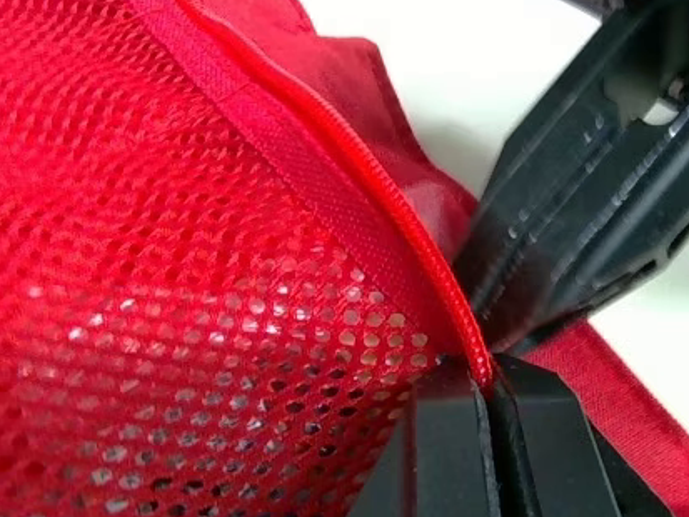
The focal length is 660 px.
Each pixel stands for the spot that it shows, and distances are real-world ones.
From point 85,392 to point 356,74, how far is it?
0.120 meters

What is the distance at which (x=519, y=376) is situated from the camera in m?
0.080

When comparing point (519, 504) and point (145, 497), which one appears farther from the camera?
point (145, 497)

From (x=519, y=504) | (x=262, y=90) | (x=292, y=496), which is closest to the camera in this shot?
(x=519, y=504)

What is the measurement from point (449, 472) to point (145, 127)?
0.095 m

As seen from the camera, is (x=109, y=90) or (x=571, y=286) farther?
(x=109, y=90)

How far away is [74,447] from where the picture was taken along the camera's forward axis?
0.096 metres

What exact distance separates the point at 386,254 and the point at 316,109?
2.9cm

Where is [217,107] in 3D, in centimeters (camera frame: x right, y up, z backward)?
(-2.4, 2.8, -13.0)

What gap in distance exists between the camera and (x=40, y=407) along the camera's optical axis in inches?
3.92

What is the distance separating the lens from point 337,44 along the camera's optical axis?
7.60 inches

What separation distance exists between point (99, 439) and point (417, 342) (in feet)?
0.158

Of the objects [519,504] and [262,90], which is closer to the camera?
[519,504]

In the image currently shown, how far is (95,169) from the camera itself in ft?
0.414

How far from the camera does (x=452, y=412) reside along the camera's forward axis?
0.069 meters

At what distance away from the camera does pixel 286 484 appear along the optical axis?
0.092 metres

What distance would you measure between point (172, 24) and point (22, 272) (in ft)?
0.206

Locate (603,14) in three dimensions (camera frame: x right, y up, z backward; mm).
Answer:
(55, 52, -138)

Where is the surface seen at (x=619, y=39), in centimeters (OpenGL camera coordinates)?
(4.5, 3.6, -10.7)

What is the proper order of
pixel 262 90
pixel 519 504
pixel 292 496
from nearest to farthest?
pixel 519 504 → pixel 292 496 → pixel 262 90

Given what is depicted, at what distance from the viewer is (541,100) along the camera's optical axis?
0.107m

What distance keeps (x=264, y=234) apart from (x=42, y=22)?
80 mm

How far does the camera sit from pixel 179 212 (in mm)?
118
